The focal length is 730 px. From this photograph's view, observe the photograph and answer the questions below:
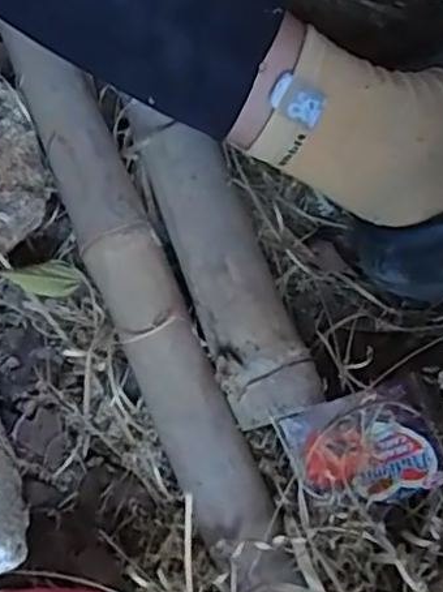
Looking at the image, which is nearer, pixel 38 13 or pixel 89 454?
pixel 38 13

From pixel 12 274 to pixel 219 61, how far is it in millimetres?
191

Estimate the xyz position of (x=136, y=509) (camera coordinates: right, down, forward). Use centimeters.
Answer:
(-5.2, 12.8, 45.7)

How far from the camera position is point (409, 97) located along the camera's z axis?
0.417 meters

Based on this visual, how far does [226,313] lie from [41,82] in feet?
0.661

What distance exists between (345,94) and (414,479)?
22.6cm

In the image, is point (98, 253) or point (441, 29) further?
point (441, 29)

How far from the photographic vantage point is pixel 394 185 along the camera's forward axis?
0.430 metres

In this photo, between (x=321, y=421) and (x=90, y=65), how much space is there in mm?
255

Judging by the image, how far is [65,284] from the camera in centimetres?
48.3

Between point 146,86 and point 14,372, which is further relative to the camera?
point 14,372

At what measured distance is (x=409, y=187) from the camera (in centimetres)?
43.0

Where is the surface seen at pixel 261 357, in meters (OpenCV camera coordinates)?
(0.023, 0.035, 0.430)

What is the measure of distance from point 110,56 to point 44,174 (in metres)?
0.109

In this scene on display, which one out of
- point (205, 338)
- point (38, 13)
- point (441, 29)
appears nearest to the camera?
point (38, 13)

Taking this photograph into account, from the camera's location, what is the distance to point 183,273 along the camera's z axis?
1.521 feet

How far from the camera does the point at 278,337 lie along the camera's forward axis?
1.434ft

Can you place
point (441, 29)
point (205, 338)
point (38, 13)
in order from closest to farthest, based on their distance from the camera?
point (38, 13)
point (205, 338)
point (441, 29)

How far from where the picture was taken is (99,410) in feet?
1.549

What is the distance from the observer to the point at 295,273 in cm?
50.1

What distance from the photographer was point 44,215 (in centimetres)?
50.0

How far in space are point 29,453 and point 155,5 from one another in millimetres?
279

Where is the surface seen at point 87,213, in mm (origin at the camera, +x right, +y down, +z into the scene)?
(-85, -53, 461)
